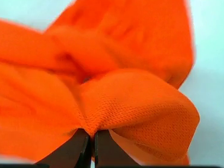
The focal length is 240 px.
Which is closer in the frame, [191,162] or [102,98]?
[102,98]

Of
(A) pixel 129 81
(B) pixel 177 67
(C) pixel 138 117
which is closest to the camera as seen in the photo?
(C) pixel 138 117

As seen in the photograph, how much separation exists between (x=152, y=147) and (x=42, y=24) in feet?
0.965

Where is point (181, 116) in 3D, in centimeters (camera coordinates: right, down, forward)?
(4.3, 2.1, 14.9)

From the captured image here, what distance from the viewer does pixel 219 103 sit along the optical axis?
12.23 inches

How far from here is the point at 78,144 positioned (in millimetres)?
99

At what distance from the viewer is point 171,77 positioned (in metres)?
0.291

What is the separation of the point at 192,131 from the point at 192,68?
17.7 centimetres

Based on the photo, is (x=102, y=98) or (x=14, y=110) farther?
(x=14, y=110)

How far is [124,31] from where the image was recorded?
0.303 metres

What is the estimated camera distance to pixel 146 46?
0.975ft

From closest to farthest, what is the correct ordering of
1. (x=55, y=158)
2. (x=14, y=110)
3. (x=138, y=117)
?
(x=55, y=158)
(x=138, y=117)
(x=14, y=110)

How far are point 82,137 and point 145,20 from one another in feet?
0.753

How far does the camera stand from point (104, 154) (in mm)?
88

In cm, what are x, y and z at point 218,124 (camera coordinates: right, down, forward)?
(14.0, 5.4, 31.3)

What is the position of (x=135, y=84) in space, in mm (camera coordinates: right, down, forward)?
(15, 1, 152)

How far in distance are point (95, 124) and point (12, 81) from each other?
3.88 inches

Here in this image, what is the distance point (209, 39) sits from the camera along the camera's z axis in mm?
307

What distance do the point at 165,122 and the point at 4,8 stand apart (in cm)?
35.3

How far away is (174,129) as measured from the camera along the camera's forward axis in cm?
14.9

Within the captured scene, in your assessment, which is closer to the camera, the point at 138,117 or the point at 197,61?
the point at 138,117

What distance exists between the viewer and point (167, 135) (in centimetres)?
14.8

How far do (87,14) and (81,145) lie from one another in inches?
9.81
